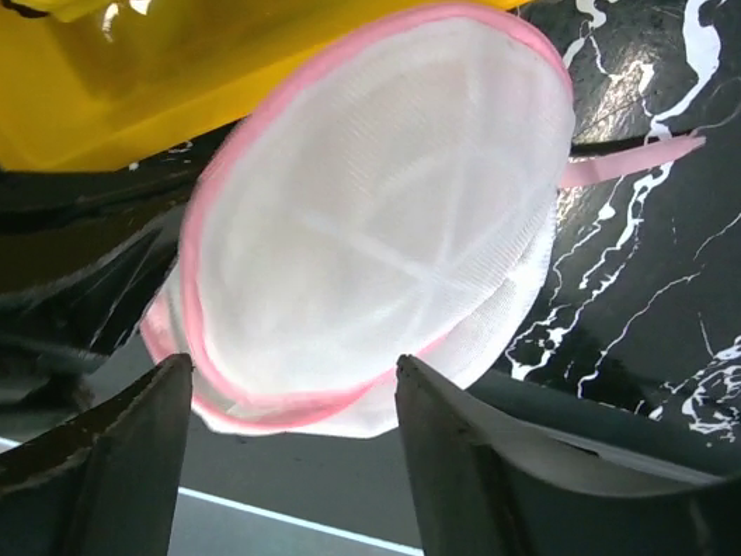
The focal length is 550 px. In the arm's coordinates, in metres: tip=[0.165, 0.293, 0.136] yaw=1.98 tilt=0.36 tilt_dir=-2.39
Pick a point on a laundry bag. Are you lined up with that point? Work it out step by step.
Laundry bag: pixel (368, 225)
Spot straight below the gripper: (314, 262)
Error right in the picture ≈ 0.020 m
Error up in the picture ≈ 0.015 m
Picture right, in the arm's axes = (cos(yaw), sin(yaw)) = (cos(1.98), sin(1.98)) = (-0.398, 0.917)
Picture up, in the arm's axes = (-sin(yaw), cos(yaw)) = (-0.917, -0.398)
Move = error right × picture right + error up × picture up = 0.020 × (-0.398, 0.917) + 0.015 × (-0.917, -0.398) = (-0.022, 0.012) m
New position = tip + move = (0.165, 0.293) + (-0.022, 0.012) = (0.143, 0.305) m
Length of the move = √((-0.022)² + 0.012²) = 0.025 m
Lined up (within 0.02 m)? 0.025 ≥ 0.02, so no
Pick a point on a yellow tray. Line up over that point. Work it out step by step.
Yellow tray: pixel (100, 91)
Spot straight below the gripper: (314, 262)
Error right in the picture ≈ -0.098 m
Error up in the picture ≈ 0.051 m
Picture right, in the arm's axes = (cos(yaw), sin(yaw)) = (cos(1.98), sin(1.98)) = (-0.398, 0.917)
Picture up, in the arm's axes = (-sin(yaw), cos(yaw)) = (-0.917, -0.398)
Move = error right × picture right + error up × picture up = -0.098 × (-0.398, 0.917) + 0.051 × (-0.917, -0.398) = (-0.008, -0.110) m
New position = tip + move = (0.165, 0.293) + (-0.008, -0.110) = (0.157, 0.183) m
Length of the move = √((-0.008)² + (-0.110)²) = 0.110 m
Lined up before moving (within 0.02 m)? 0.110 ≥ 0.02, so no
